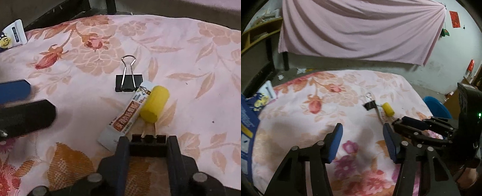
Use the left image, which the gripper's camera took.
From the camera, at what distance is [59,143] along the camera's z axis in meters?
0.129

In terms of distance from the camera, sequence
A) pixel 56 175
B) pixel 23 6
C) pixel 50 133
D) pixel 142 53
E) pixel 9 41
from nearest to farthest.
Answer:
1. pixel 56 175
2. pixel 50 133
3. pixel 142 53
4. pixel 9 41
5. pixel 23 6

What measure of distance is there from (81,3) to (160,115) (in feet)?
4.795

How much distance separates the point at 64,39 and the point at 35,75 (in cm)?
6.9

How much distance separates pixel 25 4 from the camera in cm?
100.0

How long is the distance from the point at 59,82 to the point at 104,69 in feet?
0.160

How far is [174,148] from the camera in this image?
99mm

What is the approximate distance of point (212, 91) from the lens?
0.472ft

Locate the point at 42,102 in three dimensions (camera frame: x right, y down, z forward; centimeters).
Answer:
(-4.8, 0.3, 10.5)

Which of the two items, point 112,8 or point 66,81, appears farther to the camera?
point 112,8

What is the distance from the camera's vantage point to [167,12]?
1036 mm

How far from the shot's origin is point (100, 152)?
0.398ft

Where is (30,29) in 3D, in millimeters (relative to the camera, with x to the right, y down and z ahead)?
(-628, -459, 1085)

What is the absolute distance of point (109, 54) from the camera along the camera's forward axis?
0.200 meters

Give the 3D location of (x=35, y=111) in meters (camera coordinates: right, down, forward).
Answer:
(-0.051, 0.008, 0.101)

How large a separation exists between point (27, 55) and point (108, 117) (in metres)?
0.158

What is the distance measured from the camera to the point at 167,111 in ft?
0.470

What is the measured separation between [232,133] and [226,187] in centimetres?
6.1

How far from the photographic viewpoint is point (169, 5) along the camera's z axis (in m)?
0.995

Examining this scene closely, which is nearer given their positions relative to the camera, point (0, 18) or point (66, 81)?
point (66, 81)

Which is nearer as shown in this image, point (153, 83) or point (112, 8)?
point (153, 83)

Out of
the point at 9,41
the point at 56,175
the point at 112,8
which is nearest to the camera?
the point at 56,175

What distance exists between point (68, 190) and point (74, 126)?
0.068m
